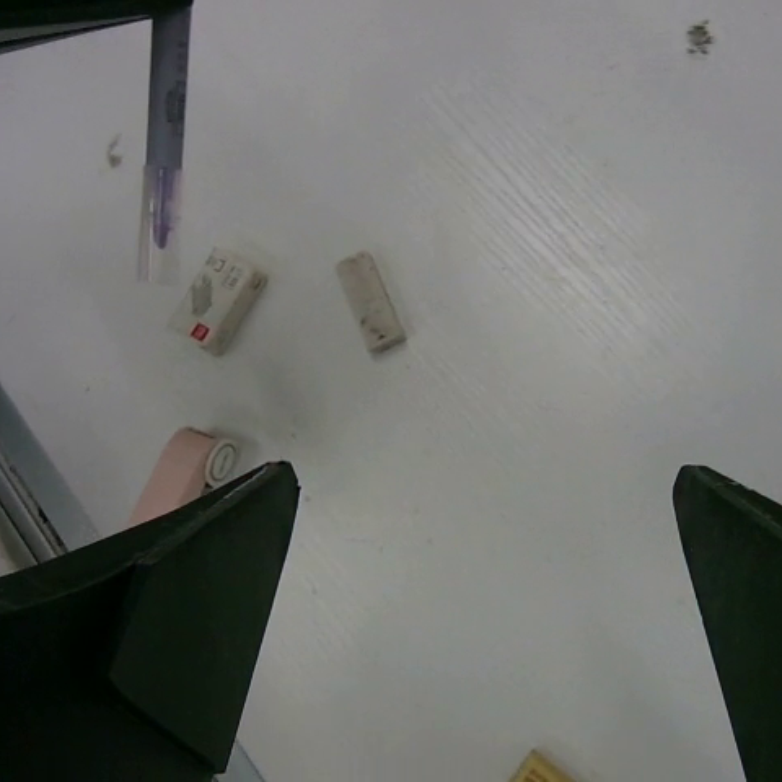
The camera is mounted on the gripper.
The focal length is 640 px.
How far must you still advance to be level with the pink eraser located at [176, 476]?
[A] 190 mm
[B] 94 mm
[C] 385 mm
[B] 94 mm
Is the pink eraser located at [176, 476] to the gripper's left or to its right?
[A] left
[B] right
[A] left
